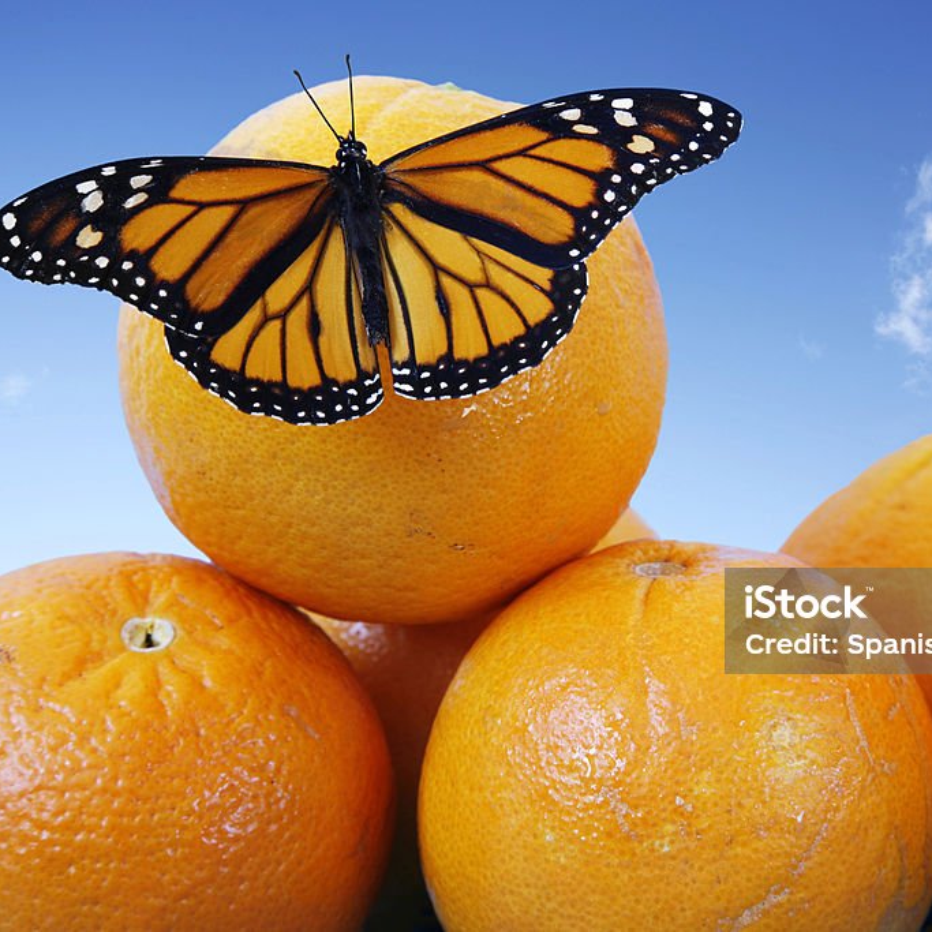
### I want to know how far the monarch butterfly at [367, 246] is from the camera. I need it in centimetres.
About 19.2 centimetres.

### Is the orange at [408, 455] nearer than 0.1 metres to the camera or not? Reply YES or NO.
NO.

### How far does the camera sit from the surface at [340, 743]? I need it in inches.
About 8.6 inches.

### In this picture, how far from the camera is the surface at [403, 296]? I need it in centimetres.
About 19.4 centimetres.

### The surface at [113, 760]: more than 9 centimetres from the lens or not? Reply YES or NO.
YES.

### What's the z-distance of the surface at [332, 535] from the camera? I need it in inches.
About 8.4 inches.

